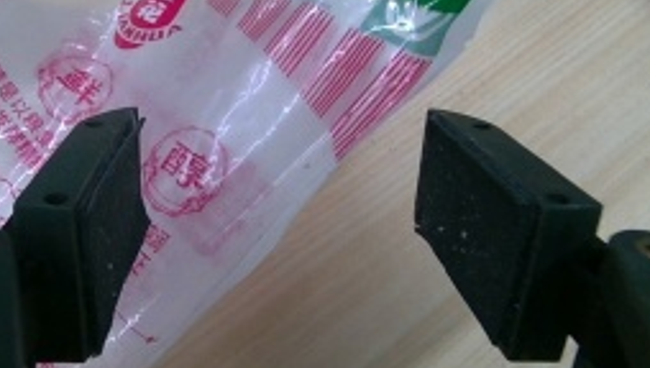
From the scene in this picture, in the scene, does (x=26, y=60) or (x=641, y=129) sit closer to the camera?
(x=26, y=60)

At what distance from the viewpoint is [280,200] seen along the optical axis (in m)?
0.111

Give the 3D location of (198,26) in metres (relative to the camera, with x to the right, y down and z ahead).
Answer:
(-0.031, -0.039, 0.133)

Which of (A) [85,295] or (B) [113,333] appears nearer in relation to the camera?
(A) [85,295]

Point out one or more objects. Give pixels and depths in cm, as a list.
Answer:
- bag [249,98]: 12.0 cm

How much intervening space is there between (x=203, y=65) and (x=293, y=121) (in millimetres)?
29

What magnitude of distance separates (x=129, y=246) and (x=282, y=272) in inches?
2.69

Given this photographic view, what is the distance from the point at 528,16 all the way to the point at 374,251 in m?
0.106

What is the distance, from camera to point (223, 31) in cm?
12.9

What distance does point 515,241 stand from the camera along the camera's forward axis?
3.17 inches

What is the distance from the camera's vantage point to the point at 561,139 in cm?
18.0

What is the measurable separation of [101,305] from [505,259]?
2.27 inches

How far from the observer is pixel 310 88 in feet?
0.386

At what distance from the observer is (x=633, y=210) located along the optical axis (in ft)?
0.555

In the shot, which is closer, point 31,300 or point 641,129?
point 31,300

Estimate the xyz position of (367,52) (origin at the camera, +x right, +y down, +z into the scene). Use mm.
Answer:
(8, -28, 117)

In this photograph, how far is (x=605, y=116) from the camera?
7.26 inches

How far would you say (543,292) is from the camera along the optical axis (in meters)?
0.081
